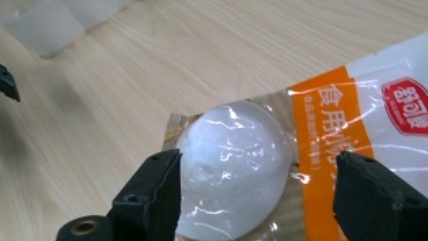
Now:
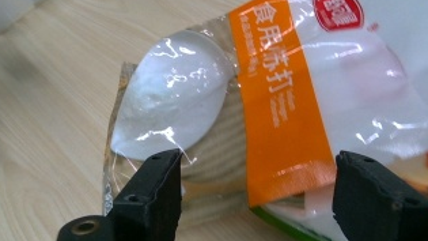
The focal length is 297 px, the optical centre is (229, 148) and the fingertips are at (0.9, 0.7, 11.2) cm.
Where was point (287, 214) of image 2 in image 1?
out of view
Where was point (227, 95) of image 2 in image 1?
[287, 186]
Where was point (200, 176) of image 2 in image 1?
out of view
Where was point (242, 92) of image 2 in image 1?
[303, 184]
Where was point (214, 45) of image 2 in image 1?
[273, 122]
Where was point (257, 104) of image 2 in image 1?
[319, 202]
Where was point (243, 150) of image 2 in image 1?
out of view
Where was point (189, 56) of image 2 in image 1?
[247, 130]
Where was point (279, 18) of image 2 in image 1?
[345, 103]
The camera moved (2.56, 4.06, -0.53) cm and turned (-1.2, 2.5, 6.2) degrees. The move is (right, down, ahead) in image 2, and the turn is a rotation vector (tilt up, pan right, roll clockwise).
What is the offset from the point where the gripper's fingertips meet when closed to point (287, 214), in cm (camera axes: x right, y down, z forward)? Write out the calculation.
In image 1: out of view, so can't triangulate
Estimated depth ≈ 13.1 cm
Right of the camera = (x − centre x) × depth ÷ focal length = (287 − 229) × 13.1 ÷ 297 = 2.6 cm
Down from the camera = (y − centre y) × depth ÷ focal length = (214 − 148) × 13.1 ÷ 297 = 2.9 cm
Offset = (right, down, depth) − fingertips = (2.6, 2.9, 13.1) − (0.9, 0.7, 11.2) = (1.7, 2.2, 1.9) cm
Would closing now pinch that exact spot? no
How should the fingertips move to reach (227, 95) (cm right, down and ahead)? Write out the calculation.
In image 1: (287, 186)
Lens distortion: small
Without the rotation = (287, 186) rotated by (1.2, -2.5, -6.2) degrees = (277, 174)
Disparity in y = 174 − 95 = 79 px
Pixels from centre = 174 − 148 = 26 px
Depth = (focal length × move down − pixels from centre × move ahead) ÷ disparity = (297 × 4.06 − 26 × (-0.53)) ÷ 79 = (1205.82 − (-13.78)) ÷ 79 = 1219.6 ÷ 79 = 15.4 cm
Right of the camera = (x − centre x) × depth ÷ focal length = (227 − 229) × 15.4 ÷ 297 = -0.1 cm
Down from the camera = (y − centre y) × depth ÷ focal length = (95 − 148) × 15.4 ÷ 297 = -2.7 cm
Offset = (right, down, depth) − fingertips = (-0.1, -2.7, 15.4) − (0.9, 0.7, 11.2) = (-1.0, -3.4, 4.2) cm
Would closing now pinch that exact spot? no
